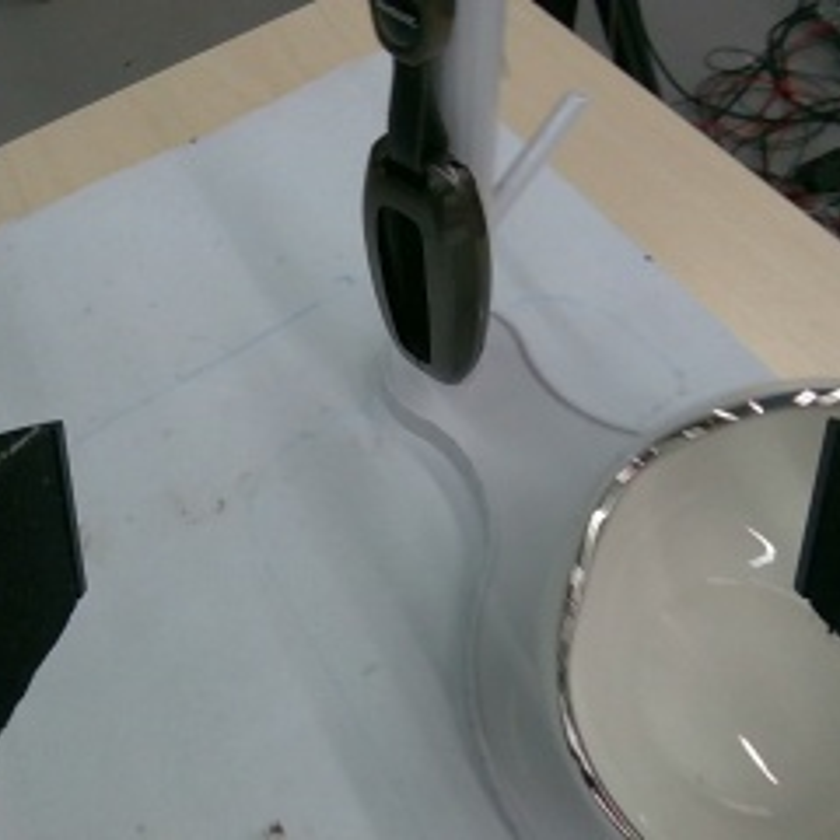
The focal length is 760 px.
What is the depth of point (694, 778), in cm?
22.0
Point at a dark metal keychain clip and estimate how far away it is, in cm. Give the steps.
Pixel: (421, 194)
Edge pixels: (365, 192), (477, 192)
Size in pixels = 477 - 365 = 112 px
Real size ~ 3.2 cm
Distance from the camera = focal length * real size / size in pixels = 760 * 3.2 / 112 = 21.7 cm
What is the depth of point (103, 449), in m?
0.310
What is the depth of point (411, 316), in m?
0.237
